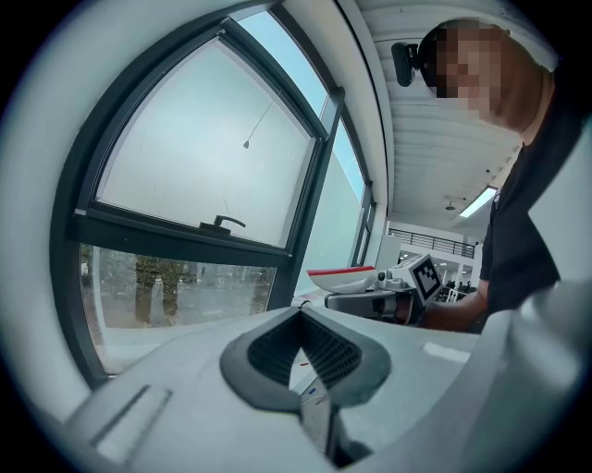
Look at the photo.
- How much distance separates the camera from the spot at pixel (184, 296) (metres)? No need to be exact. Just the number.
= 0.44
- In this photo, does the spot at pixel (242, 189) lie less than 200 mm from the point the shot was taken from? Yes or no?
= no
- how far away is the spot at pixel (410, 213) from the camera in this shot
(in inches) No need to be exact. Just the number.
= 121
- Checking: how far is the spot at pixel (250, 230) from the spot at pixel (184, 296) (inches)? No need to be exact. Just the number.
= 16
